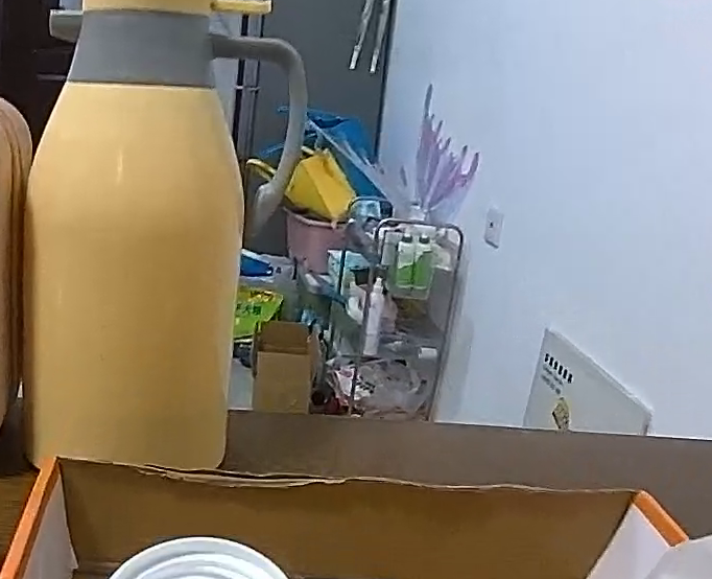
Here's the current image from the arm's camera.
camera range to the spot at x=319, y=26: 2.93m
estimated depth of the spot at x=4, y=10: 4.16m
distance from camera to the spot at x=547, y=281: 1.68m
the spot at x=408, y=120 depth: 2.74m
